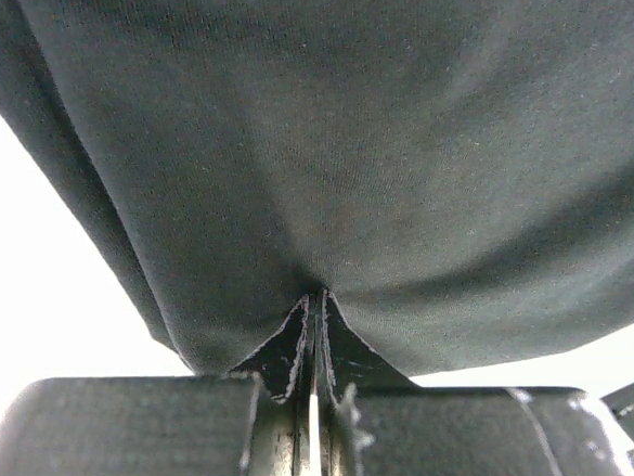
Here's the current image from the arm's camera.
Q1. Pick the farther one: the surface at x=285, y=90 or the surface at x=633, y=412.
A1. the surface at x=633, y=412

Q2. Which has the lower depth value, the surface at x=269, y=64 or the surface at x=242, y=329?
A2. the surface at x=269, y=64

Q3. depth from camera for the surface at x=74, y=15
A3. 2.9 inches

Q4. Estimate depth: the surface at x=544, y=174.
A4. 4.7 inches

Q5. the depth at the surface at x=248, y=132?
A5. 3.8 inches

